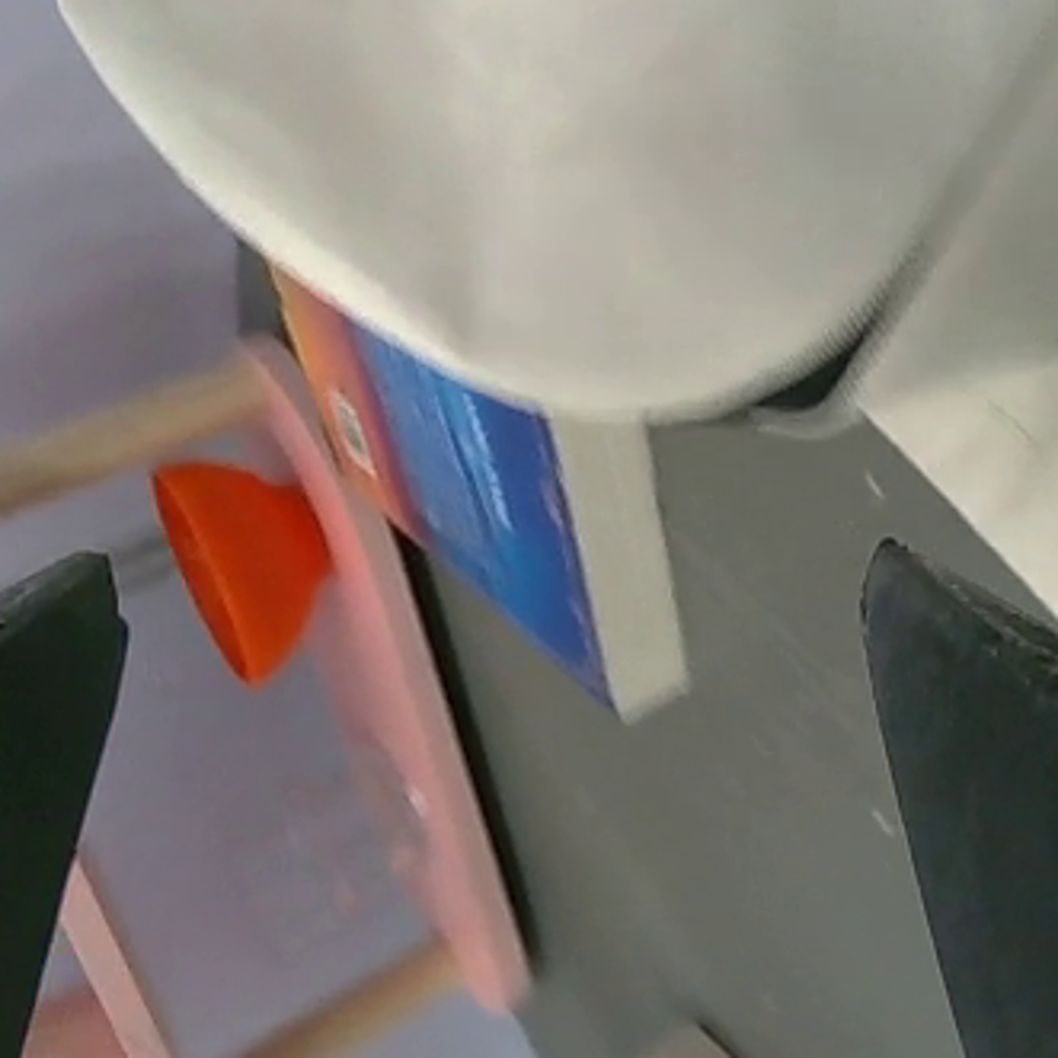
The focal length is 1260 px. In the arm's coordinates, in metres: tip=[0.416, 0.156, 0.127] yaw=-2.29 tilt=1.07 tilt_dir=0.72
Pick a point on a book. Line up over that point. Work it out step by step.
Book: pixel (538, 503)
Where the gripper would land: (844, 423)
Offset right in the picture ≈ -0.117 m
Offset up in the picture ≈ -0.141 m
Picture right, in the arm's axes = (cos(yaw), sin(yaw)) = (cos(-2.29), sin(-2.29)) = (-0.659, -0.752)
Picture up, in the arm's axes = (-sin(yaw), cos(yaw)) = (0.752, -0.659)
Move = offset right * picture right + offset up * picture up = -0.117 * (-0.659, -0.752) + (-0.141) * (0.752, -0.659) = (-0.029, 0.181) m
New position = tip + move = (0.416, 0.156) + (-0.029, 0.181) = (0.387, 0.337) m
Distance to move = sqrt((-0.029)^2 + 0.181^2) = 0.183 m
Lined up already (within 0.02 m)? 0.183 >= 0.02, so no
